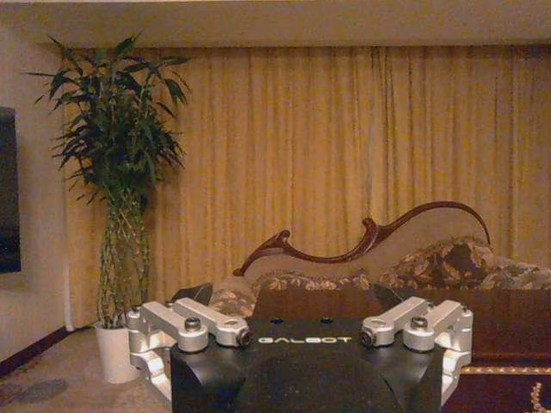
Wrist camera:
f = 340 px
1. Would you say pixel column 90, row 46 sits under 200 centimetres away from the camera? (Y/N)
N
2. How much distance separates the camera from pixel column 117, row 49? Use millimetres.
1951 millimetres
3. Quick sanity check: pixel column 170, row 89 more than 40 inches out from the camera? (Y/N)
Y
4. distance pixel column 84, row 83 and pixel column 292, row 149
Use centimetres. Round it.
151 centimetres
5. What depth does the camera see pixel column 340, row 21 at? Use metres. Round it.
2.27 metres
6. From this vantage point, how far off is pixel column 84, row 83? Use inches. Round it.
82 inches
